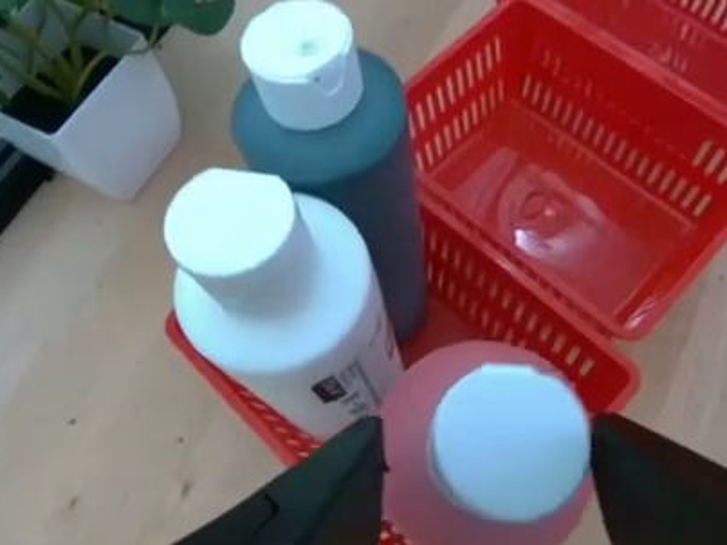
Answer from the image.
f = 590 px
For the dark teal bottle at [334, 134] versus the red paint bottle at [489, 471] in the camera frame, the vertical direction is up.
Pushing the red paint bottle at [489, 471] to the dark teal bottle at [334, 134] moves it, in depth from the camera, farther
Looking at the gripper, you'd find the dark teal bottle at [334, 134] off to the left in this shot.
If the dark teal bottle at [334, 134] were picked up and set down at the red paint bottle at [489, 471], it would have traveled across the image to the right.
